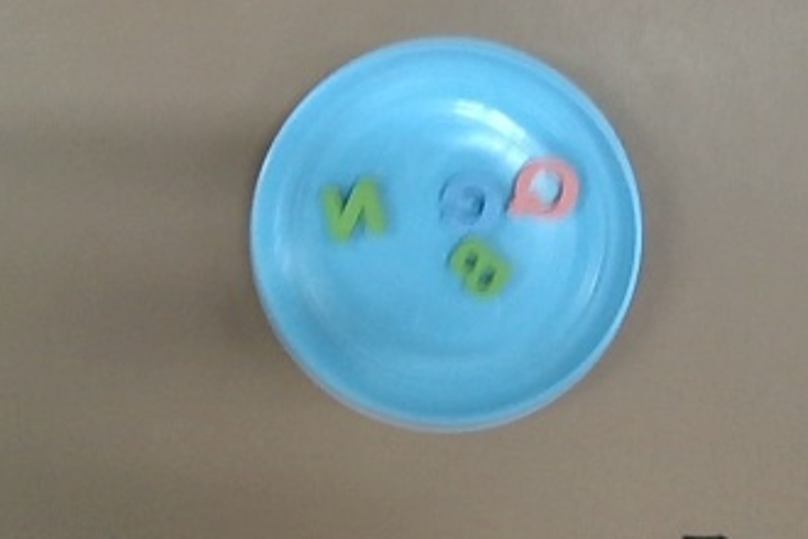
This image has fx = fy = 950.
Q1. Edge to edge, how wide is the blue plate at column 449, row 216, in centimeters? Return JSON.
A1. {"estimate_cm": 19.9}

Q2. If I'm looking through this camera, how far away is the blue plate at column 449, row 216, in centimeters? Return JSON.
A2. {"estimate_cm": 49.8}

